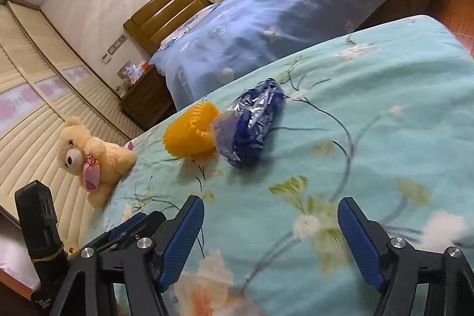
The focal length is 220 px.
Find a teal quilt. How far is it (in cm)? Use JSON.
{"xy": [391, 119], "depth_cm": 14.8}
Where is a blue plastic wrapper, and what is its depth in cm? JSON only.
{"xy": [242, 129], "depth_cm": 18.3}
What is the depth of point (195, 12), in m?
1.943
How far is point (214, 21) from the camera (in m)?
0.523
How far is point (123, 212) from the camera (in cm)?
31.4
